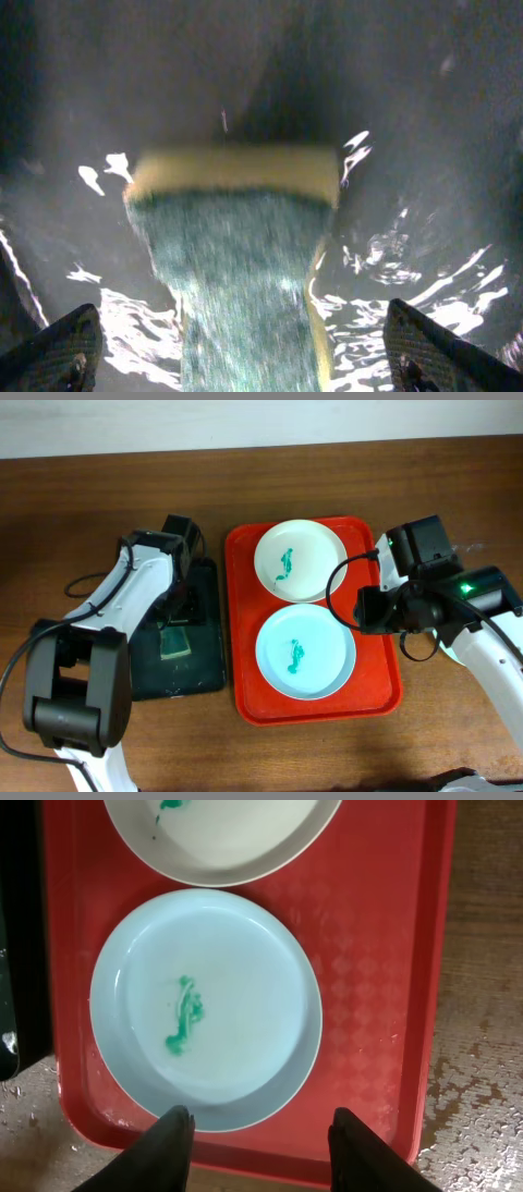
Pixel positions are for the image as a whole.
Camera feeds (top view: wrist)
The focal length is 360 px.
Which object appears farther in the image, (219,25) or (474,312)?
(474,312)

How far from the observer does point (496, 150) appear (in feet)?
0.30

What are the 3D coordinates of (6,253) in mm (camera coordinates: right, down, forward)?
(-92, 21, 122)

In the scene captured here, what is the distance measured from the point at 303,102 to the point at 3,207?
106 mm

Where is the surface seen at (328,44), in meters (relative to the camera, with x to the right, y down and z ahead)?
(0.016, -0.036, 0.085)

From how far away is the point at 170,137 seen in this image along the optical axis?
10.1 cm

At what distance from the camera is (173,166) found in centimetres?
10.0

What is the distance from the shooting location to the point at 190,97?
95 millimetres

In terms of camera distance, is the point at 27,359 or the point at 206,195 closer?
the point at 27,359

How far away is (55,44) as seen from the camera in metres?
0.09

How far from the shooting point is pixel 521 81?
0.277 feet

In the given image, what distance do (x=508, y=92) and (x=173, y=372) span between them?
0.15 metres

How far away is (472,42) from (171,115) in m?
0.08

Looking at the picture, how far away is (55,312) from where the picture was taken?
0.14 meters

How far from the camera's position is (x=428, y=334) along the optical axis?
0.07 meters

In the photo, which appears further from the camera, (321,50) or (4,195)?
(4,195)

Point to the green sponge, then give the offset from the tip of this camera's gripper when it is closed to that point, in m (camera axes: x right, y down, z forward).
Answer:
(235,261), offset (-0.002, -0.016, 0.002)

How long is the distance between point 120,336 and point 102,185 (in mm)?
72
